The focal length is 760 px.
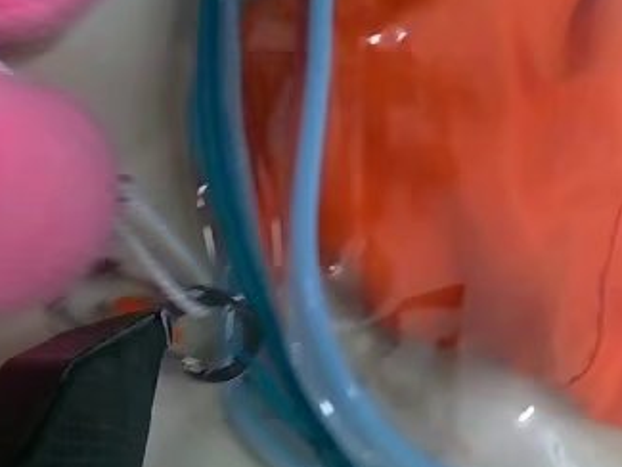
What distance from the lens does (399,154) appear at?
12.6 centimetres

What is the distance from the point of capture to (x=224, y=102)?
119mm

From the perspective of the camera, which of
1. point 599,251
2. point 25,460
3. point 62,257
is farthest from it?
point 599,251

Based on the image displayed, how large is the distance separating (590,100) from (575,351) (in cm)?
4.6

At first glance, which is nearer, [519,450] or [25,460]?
[25,460]

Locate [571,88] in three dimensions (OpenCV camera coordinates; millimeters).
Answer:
(47, -26, 134)

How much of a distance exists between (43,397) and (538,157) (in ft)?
0.300

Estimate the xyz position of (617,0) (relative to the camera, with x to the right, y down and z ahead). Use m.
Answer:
(0.060, -0.046, 0.143)

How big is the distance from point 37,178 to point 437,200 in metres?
0.062

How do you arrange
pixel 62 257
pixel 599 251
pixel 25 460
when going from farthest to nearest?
pixel 599 251 → pixel 62 257 → pixel 25 460

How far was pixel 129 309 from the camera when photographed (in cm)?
11.8

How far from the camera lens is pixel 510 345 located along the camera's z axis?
0.425 ft

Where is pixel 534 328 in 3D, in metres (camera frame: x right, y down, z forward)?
(0.039, 0.017, 0.129)

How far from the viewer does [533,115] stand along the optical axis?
5.13 inches

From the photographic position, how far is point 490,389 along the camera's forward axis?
131 mm

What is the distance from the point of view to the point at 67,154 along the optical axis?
10.0 cm

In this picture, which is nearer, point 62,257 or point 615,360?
point 62,257

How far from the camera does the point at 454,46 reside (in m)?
0.126

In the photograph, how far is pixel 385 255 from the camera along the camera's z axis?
0.124m

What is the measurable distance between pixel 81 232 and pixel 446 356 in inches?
2.51

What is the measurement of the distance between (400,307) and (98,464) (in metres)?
0.061

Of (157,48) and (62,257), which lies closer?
(62,257)
